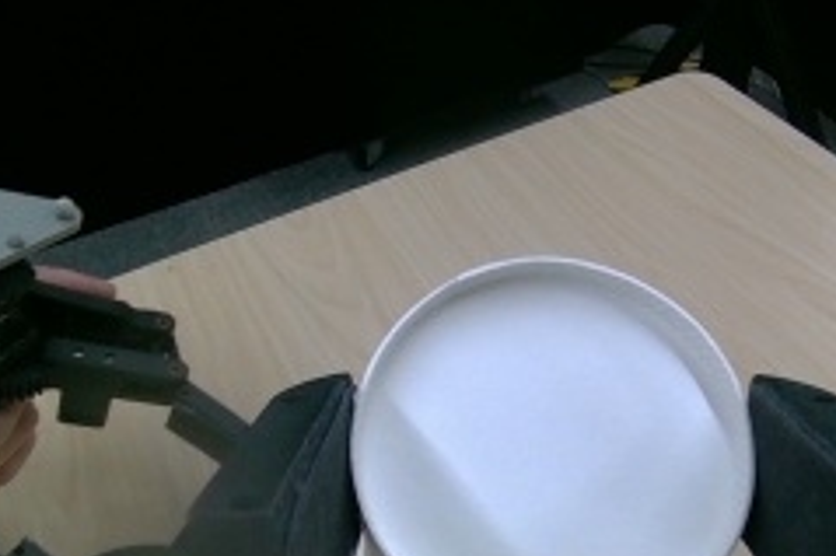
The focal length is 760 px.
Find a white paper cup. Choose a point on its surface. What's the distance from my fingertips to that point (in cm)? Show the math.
Where the fingertips would meet: pixel (544, 428), depth ≈ 11.2 cm
White paper cup: pixel (554, 452), depth ≈ 9.1 cm
Ahead = object depth − fingertip depth = 9.1 − 11.2 = -2.1 cm
Right of the fingertips ≈ -0.1 cm
Down from the fingertips ≈ 0.2 cm
Total distance = √(ahead² + right² + down²) = √((-2.1)² + (-0.1)² + 0.2²) = 2.1 cm
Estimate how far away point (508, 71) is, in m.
1.493
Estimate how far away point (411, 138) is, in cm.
166.5
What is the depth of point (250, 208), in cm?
153.9
